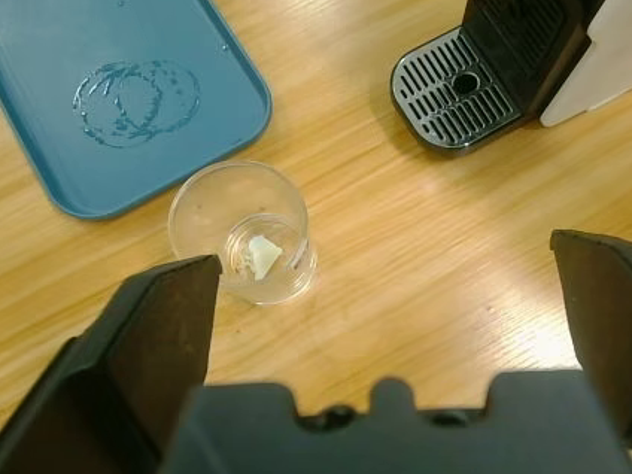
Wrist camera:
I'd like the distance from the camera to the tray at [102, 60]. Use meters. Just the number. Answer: 0.377
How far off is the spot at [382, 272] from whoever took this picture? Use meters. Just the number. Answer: 0.315
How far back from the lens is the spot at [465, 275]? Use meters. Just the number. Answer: 0.309
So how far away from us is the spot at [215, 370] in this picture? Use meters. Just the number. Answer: 0.305
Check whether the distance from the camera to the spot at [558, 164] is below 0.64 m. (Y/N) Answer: Y.
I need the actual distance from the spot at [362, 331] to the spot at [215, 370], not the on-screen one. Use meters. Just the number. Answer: 0.104
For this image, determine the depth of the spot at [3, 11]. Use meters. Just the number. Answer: 0.396
